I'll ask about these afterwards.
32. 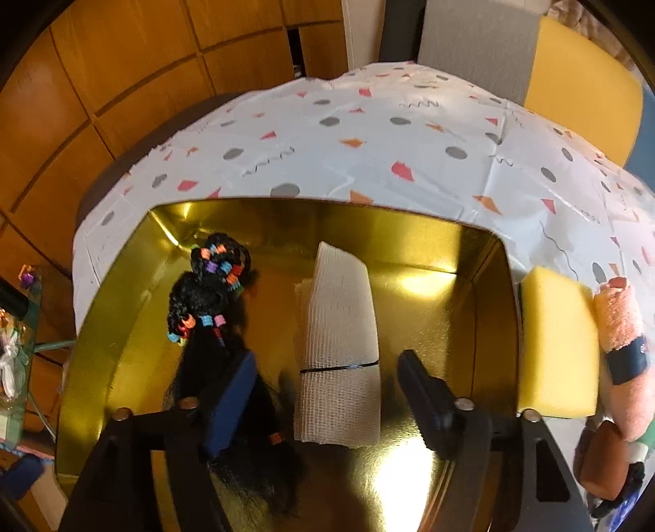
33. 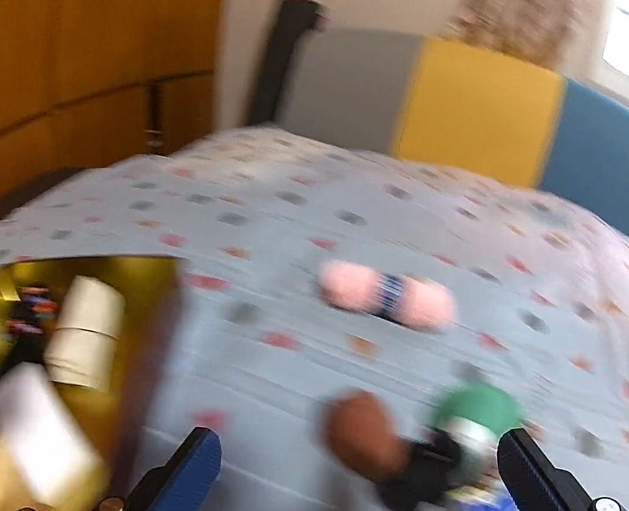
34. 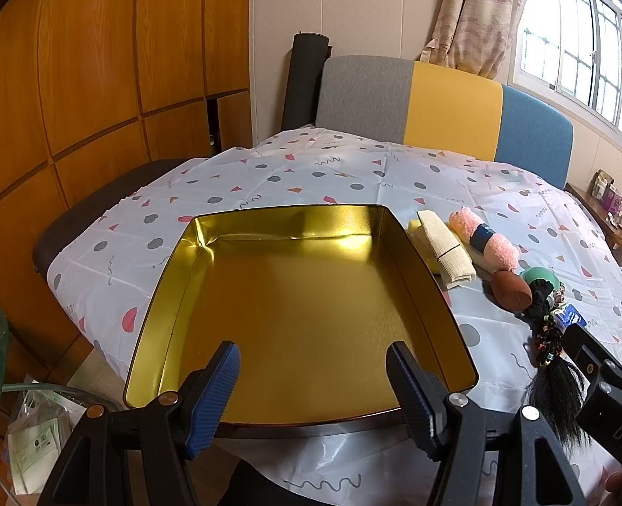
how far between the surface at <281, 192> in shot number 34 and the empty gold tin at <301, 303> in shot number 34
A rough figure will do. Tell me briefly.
Roughly 29 cm in a straight line.
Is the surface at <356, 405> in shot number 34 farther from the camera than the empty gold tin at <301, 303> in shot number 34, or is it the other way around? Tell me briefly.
Probably the empty gold tin at <301, 303> in shot number 34.
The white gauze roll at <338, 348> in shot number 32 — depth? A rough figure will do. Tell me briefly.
Around 11 cm.
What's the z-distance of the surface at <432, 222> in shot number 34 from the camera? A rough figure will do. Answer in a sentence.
I'd estimate 32 cm.
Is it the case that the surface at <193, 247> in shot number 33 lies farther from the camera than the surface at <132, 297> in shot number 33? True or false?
true
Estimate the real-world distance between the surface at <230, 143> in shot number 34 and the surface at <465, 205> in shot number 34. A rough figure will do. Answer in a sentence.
It comes to 119 cm.
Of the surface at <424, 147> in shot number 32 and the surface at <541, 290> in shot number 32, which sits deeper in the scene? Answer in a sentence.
My answer is the surface at <424, 147> in shot number 32.
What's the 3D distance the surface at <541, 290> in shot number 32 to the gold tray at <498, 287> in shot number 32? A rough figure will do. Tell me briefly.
Somewhere around 5 cm.
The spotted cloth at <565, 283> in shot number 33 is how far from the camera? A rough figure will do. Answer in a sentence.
The camera is 43 cm from the spotted cloth at <565, 283> in shot number 33.
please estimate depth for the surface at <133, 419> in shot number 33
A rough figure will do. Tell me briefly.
Looks like 19 cm.
